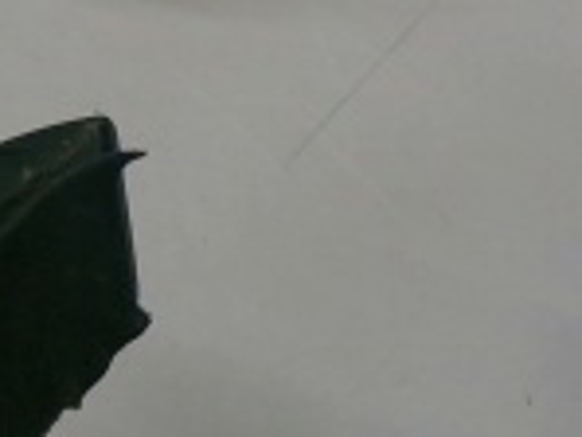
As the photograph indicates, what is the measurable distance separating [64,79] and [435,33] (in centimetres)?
10.5

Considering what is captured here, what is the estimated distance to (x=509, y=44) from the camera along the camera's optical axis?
24.4 centimetres

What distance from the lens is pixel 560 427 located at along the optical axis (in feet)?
0.497

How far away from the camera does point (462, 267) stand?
18.2cm

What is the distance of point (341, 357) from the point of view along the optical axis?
6.63 inches

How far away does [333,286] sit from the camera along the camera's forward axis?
0.182 m

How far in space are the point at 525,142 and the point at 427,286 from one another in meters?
0.055

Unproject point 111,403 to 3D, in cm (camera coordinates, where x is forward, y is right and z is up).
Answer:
(16.7, -3.1, -3.3)

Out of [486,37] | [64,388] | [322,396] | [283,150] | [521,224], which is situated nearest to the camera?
[64,388]

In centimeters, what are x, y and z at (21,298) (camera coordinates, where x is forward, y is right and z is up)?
(7.4, -2.1, -0.6)

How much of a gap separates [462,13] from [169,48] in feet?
0.292

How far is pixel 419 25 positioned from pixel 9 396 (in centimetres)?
20.5

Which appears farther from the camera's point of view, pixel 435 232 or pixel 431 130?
pixel 431 130

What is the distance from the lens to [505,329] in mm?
168

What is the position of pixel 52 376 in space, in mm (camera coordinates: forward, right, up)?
(80, -20, -13)

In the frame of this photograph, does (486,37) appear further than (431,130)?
Yes

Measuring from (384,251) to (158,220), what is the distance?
52mm

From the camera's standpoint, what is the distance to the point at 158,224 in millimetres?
201

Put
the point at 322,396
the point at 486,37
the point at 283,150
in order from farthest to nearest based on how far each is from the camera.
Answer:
the point at 486,37 > the point at 283,150 > the point at 322,396

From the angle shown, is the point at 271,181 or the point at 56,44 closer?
the point at 271,181

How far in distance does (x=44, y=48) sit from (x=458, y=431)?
0.169 m

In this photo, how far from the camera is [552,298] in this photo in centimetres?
17.3

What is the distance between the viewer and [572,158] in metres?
0.204
